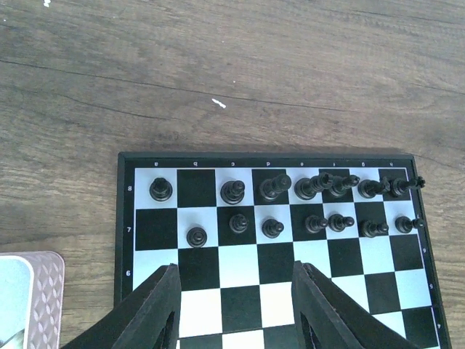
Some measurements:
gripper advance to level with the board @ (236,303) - 3.4 in
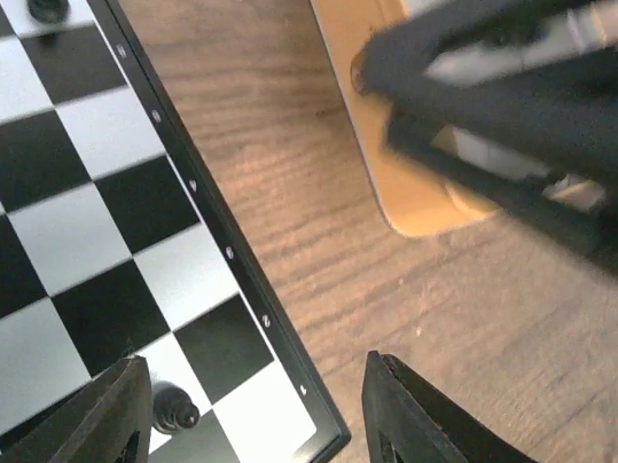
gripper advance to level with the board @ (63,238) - 2.8 in
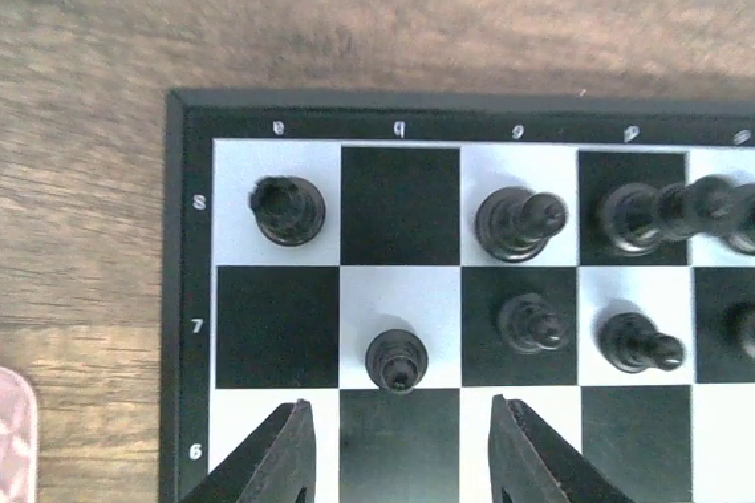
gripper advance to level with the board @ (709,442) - 1.2 in
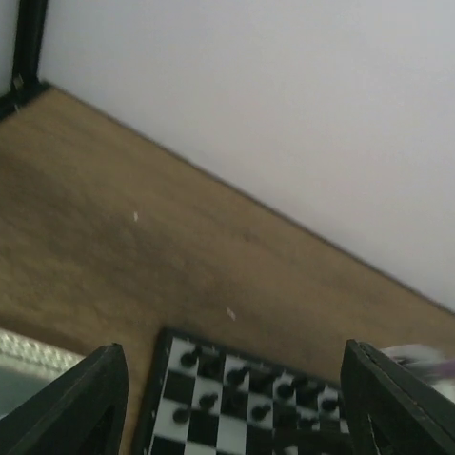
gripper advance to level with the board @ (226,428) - 7.2 in
